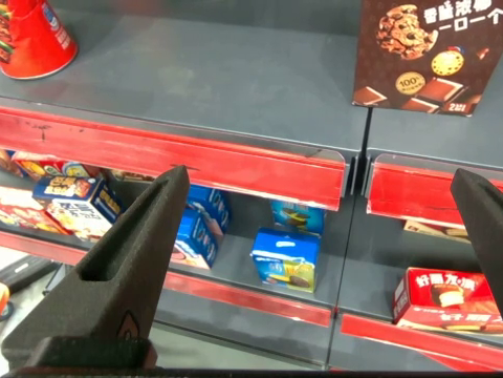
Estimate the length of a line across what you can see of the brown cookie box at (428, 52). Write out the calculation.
Real size ≈ 9.0 cm
Edge pixels: (357, 47), (500, 58)
Apparent size = sqrt((500 - 357)^2 + (58 - 47)^2) = 143 px
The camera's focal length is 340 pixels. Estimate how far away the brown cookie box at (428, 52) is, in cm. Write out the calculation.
Depth = focal length * real size / apparent size = 340 * 9.0 / 143 = 21.4 cm
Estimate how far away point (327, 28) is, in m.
0.334
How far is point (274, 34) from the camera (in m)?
0.334
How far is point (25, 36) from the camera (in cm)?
28.9
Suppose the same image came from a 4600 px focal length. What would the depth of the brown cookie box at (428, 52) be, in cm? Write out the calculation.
Depth = focal length * real size / apparent size = 4600 * 9.0 / 143 = 289.5 cm
